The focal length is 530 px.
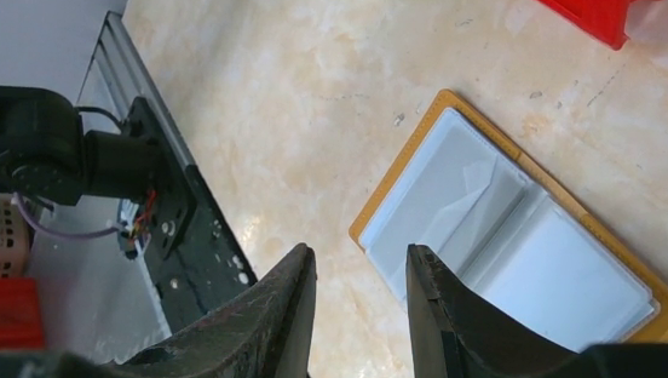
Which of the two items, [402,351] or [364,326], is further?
[364,326]

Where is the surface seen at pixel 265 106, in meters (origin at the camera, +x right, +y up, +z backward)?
(-0.052, 0.064, -0.410)

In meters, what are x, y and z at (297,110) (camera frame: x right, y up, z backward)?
(-0.025, 0.056, -0.378)

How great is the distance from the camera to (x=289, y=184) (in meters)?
0.38

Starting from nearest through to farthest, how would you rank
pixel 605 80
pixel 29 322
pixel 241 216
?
pixel 605 80, pixel 241 216, pixel 29 322

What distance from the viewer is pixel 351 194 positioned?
325 mm

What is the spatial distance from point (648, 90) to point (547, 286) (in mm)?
89

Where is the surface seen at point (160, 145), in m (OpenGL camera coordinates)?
(-0.171, 0.043, -0.533)

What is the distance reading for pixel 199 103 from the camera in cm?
50.2

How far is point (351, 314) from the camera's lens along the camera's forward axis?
315 millimetres

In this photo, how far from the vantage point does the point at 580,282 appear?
197 millimetres

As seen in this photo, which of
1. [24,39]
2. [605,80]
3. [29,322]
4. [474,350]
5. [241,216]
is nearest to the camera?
[474,350]

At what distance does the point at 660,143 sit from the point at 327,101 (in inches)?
8.30

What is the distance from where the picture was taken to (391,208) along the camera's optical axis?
28.3 cm

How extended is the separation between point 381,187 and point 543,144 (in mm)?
96

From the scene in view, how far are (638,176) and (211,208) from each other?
1.133 ft

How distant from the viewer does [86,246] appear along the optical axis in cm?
67.7

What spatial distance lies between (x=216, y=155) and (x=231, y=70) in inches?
2.93

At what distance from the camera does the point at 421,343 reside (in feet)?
0.36

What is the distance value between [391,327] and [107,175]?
324 mm

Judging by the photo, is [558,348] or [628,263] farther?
[628,263]

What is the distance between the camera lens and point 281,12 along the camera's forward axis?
0.41 m

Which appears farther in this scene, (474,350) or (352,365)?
(352,365)
